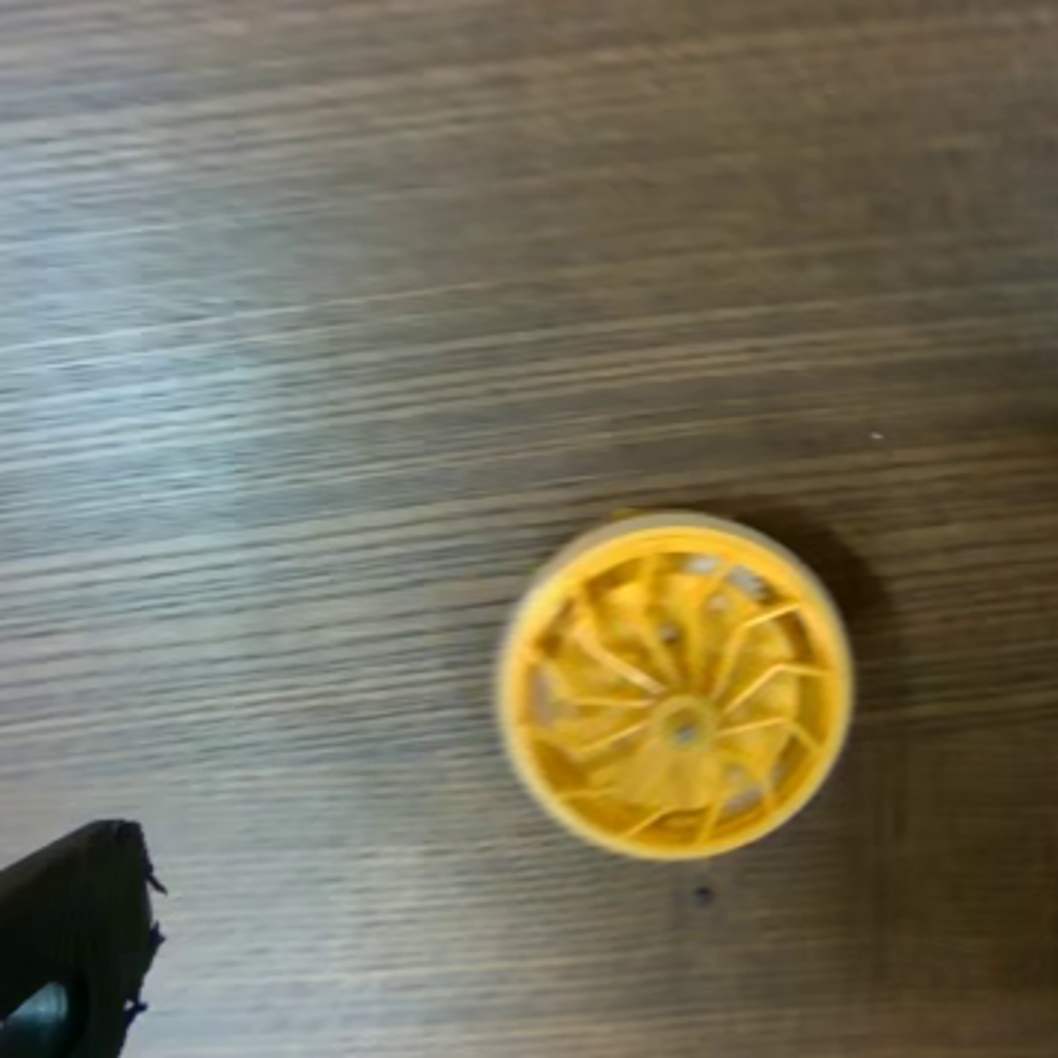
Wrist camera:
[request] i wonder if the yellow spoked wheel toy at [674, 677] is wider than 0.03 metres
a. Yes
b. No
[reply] a.
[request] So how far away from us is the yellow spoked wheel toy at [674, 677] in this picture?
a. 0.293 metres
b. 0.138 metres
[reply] b.
